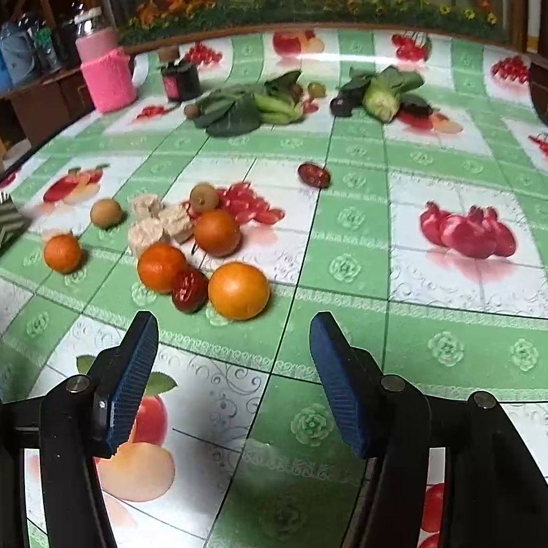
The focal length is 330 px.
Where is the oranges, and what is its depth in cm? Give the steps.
Location: (239, 289)
Endpoints: (208, 291), (271, 291)
Size in pixels = 271 − 208 = 63 px
Physical size ≈ 3.5 cm
Distance from the camera = focal length × physical size ÷ size in pixels = 330 × 3.5 ÷ 63 = 18.3 cm
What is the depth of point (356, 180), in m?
0.268
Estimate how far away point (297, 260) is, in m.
0.216
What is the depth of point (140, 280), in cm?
22.7
